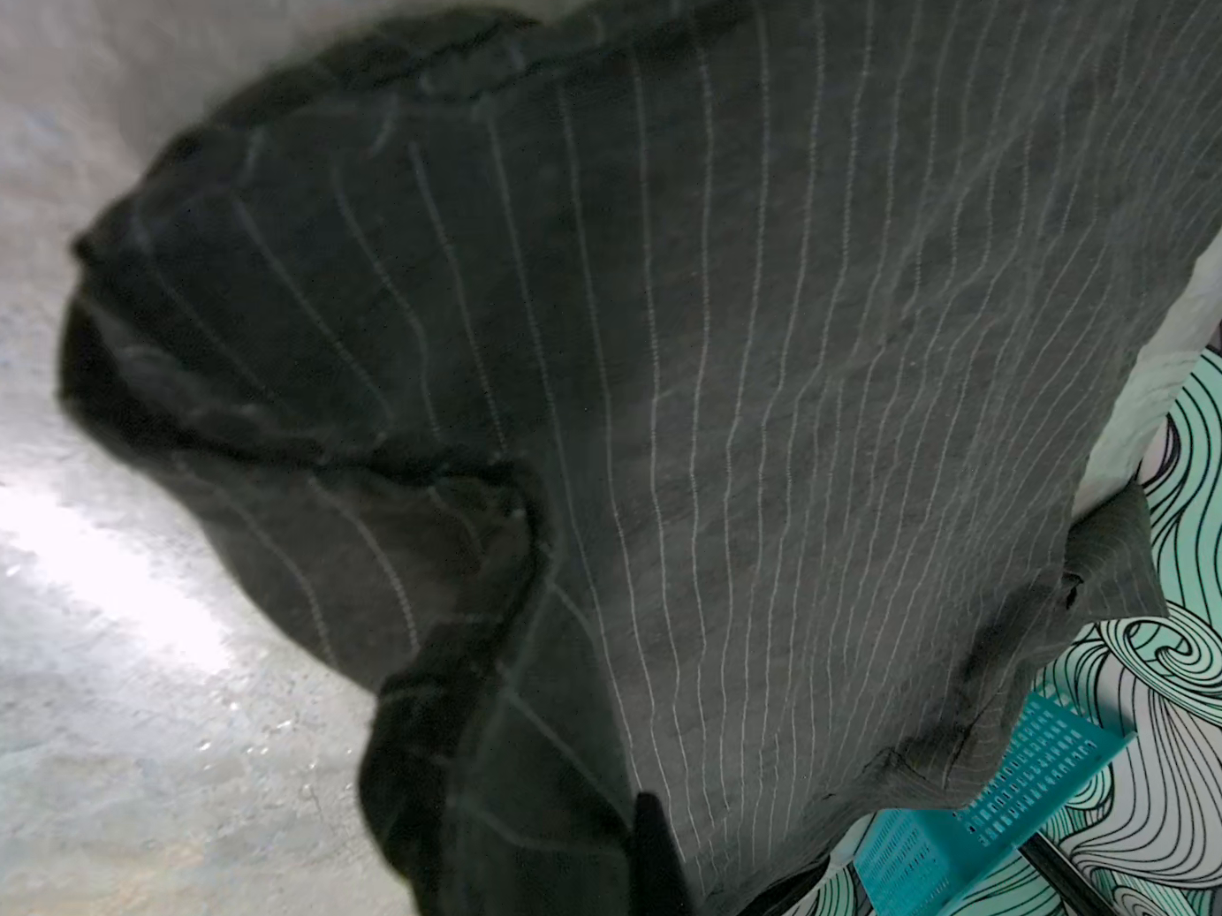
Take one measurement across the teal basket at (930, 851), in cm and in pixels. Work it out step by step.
True span ≈ 32.7 cm
Edge pixels: (871, 903), (1073, 714)
Span in pixels = √((1073 − 871)² + (903 − 714)²) = 277 px
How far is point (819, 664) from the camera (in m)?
0.287
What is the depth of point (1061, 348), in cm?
22.0
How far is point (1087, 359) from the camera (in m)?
0.237
